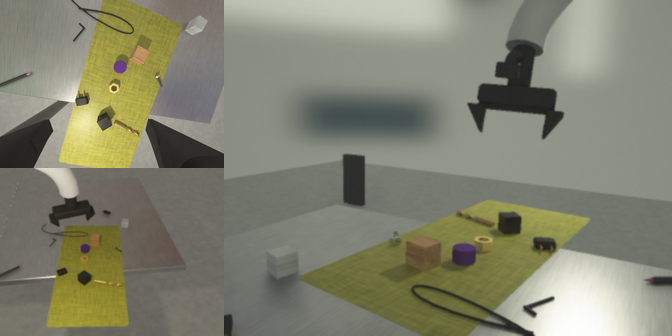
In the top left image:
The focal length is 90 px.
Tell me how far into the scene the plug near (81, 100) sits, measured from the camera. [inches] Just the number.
11.3
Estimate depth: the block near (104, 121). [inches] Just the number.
11.2
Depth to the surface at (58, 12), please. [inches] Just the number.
10.3
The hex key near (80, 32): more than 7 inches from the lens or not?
yes
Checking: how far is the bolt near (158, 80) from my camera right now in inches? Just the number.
12.2
